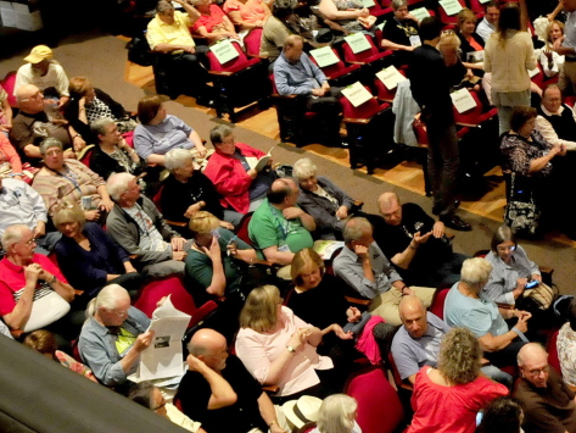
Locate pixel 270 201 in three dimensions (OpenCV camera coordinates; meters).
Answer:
(-0.09, -0.08, 5.86)

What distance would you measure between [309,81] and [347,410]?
4.36m

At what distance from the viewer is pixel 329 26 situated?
912 cm

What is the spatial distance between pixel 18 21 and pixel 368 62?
4.37 m

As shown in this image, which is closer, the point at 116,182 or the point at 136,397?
the point at 136,397

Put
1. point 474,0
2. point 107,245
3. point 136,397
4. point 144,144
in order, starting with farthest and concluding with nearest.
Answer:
point 474,0 → point 144,144 → point 107,245 → point 136,397

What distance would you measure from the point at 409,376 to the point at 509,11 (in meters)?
2.92

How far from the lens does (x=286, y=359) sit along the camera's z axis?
4.61 metres

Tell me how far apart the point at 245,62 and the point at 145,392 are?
4792 millimetres

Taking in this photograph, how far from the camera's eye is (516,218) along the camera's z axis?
6.66 m

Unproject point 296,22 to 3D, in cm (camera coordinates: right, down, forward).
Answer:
(7, -165, 870)

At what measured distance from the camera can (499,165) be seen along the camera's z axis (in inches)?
288

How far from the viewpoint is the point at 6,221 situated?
5.77 metres

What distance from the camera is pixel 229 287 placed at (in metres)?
5.45

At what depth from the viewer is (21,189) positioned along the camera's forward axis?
5.88m

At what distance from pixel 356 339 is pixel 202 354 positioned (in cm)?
94

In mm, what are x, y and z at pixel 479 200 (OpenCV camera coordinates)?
(1369, -112, 7252)

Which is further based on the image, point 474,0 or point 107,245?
point 474,0

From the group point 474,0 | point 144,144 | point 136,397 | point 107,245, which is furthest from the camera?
point 474,0

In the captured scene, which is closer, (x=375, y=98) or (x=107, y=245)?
(x=107, y=245)

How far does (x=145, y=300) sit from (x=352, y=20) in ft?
16.1

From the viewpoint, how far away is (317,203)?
20.1 ft

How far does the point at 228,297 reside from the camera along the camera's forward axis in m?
5.29
